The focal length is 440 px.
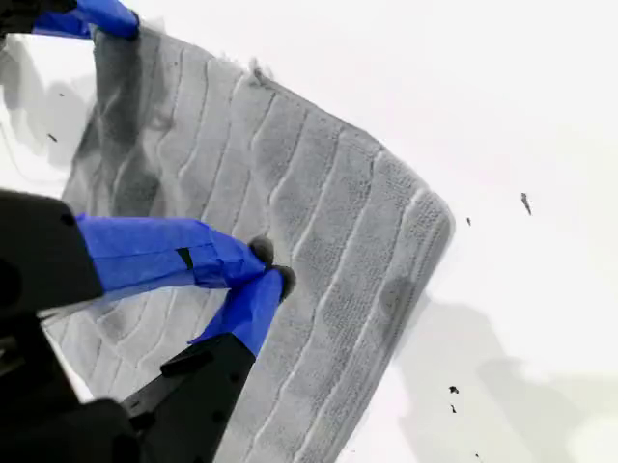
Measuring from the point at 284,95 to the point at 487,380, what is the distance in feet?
0.533

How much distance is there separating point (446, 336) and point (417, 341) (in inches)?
0.54

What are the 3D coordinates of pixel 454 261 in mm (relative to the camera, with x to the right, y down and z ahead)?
(61, 13, 189)

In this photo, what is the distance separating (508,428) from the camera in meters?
0.182

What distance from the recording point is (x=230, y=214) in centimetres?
24.7

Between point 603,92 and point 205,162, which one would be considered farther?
point 205,162

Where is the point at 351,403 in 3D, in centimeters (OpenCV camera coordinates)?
(2.0, 8.7, 22.1)

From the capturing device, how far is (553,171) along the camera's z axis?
0.540 ft

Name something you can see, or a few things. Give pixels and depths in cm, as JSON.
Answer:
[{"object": "towel", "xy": [319, 222], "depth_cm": 21.7}]

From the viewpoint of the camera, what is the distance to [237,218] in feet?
0.800

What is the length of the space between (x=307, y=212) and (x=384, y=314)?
63 millimetres

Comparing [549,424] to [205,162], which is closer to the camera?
[549,424]

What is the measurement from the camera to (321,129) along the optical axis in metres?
0.211

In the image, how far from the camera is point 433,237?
190mm

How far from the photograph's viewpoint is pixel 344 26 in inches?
7.94

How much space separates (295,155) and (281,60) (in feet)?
0.163

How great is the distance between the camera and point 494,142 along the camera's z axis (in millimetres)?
174
